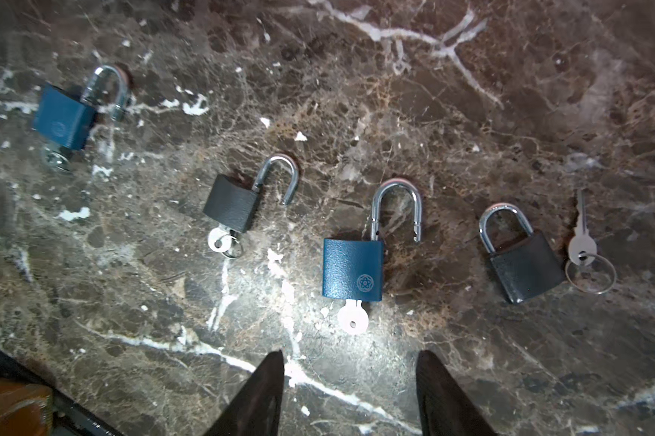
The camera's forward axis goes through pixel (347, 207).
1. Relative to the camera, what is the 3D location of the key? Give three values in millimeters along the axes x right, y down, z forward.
(3, 57, 159)
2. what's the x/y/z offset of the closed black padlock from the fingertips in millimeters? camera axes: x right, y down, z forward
(97, -27, 41)
